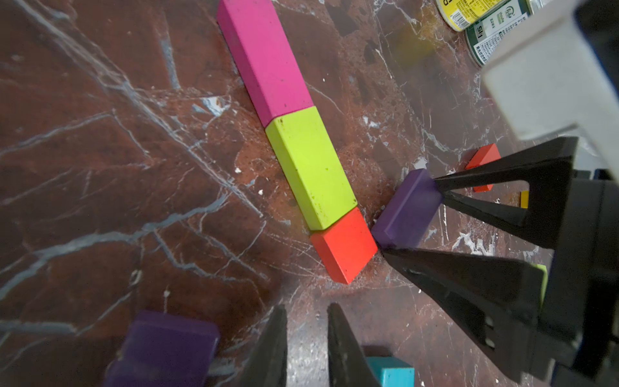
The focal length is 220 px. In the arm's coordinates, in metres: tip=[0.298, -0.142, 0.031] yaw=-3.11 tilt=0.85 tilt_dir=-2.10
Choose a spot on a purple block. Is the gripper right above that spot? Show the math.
Purple block: at (406, 209)
Going straight down, the gripper lands at: (286, 304)
Offset right in the picture ≈ 0.079 m
Offset up in the picture ≈ 0.050 m
Picture right, in the arm's axes = (cos(yaw), sin(yaw)) = (cos(-3.11), sin(-3.11)) = (-1.000, -0.032)
Picture up, in the arm's axes = (-sin(yaw), cos(yaw)) = (0.032, -1.000)
Move = offset right * picture right + offset up * picture up = 0.079 * (-1.000, -0.032) + 0.050 * (0.032, -1.000) = (-0.077, -0.053) m
Target = tip + move = (0.298, -0.142) + (-0.077, -0.053) = (0.221, -0.195) m
Length of the move = sqrt((-0.077)^2 + (-0.053)^2) = 0.093 m
Lined up (within 0.02 m)? 0.093 >= 0.02, so no
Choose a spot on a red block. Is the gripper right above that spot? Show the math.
Red block: at (345, 246)
Going straight down, the gripper lands at: (286, 304)
Offset right in the picture ≈ 0.028 m
Offset up in the picture ≈ 0.027 m
Picture right, in the arm's axes = (cos(yaw), sin(yaw)) = (cos(-3.11), sin(-3.11)) = (-1.000, -0.032)
Picture up, in the arm's axes = (-sin(yaw), cos(yaw)) = (0.032, -1.000)
Move = offset right * picture right + offset up * picture up = 0.028 * (-1.000, -0.032) + 0.027 * (0.032, -1.000) = (-0.027, -0.028) m
Target = tip + move = (0.298, -0.142) + (-0.027, -0.028) = (0.271, -0.170) m
Length of the move = sqrt((-0.027)^2 + (-0.028)^2) = 0.039 m
Lined up (within 0.02 m)? 0.039 >= 0.02, so no
